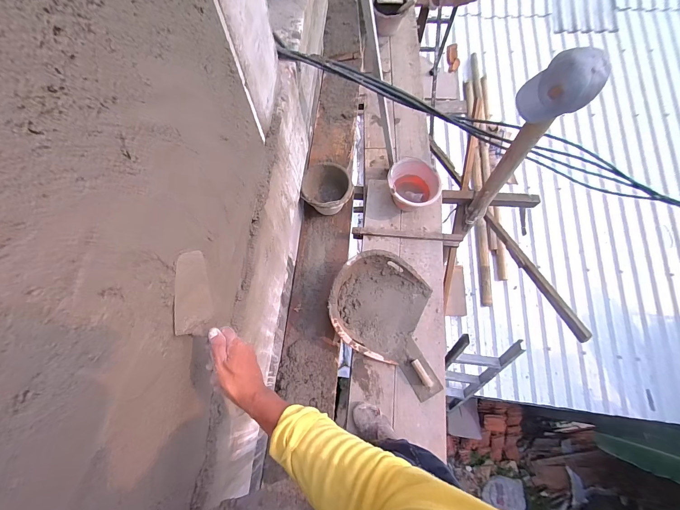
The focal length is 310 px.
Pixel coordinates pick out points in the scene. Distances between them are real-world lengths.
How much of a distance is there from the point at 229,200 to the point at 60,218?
384mm

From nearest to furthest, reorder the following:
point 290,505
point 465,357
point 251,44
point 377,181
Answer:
point 290,505, point 251,44, point 377,181, point 465,357

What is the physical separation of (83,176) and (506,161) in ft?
4.825

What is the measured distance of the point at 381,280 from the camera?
140.7 centimetres

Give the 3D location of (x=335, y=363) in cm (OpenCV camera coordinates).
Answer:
(-2.1, 47.7, 133.9)

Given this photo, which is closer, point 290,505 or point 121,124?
point 121,124

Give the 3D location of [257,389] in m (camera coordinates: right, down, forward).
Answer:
(-0.130, 0.210, 0.477)

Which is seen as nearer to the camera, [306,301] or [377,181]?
[306,301]

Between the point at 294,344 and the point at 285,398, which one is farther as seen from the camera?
the point at 294,344

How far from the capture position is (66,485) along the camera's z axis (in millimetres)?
318

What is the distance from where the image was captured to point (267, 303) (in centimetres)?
97.1

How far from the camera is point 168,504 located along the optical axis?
51.6cm

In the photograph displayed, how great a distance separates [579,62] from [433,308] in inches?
38.96

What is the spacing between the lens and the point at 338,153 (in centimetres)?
171.8

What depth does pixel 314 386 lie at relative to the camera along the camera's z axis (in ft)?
4.127

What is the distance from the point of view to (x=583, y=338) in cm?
120.8

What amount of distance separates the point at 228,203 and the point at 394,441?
0.982m

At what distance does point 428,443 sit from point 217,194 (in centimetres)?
116.1

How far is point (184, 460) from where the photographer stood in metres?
0.559

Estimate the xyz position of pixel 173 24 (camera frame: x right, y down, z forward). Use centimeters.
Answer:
(-24.4, -33.8, 44.7)

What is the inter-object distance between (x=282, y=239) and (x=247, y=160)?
0.379m

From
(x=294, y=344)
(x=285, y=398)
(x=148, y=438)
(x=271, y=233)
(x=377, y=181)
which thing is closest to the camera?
(x=148, y=438)

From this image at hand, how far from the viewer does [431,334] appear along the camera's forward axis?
1340 mm
